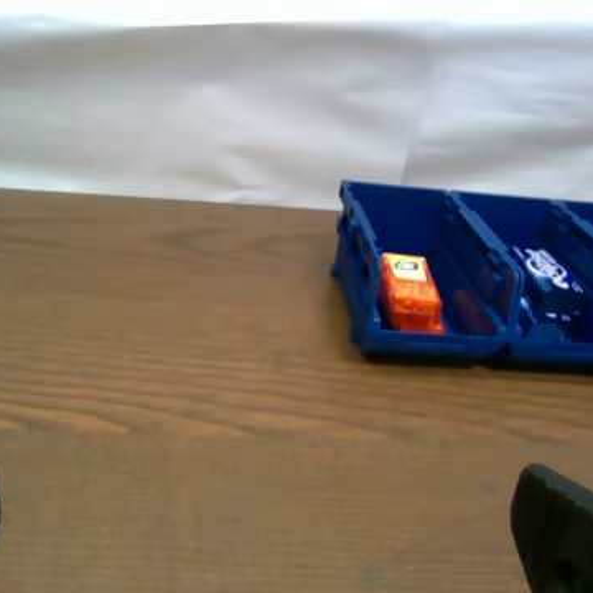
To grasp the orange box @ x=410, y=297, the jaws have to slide right.
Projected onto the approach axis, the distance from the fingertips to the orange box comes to 28.8 cm.
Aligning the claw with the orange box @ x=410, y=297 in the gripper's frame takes 10.4 cm to the right and 10.1 cm down.
